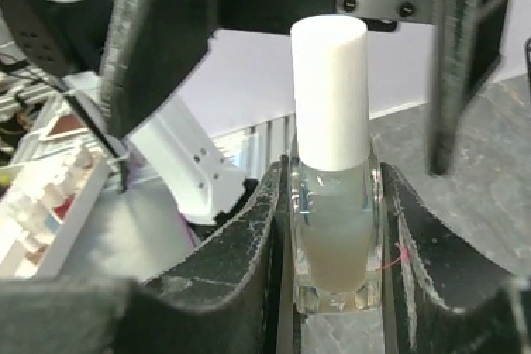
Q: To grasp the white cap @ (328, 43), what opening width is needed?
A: Around 0.015 m
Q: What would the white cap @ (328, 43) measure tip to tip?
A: Around 0.033 m
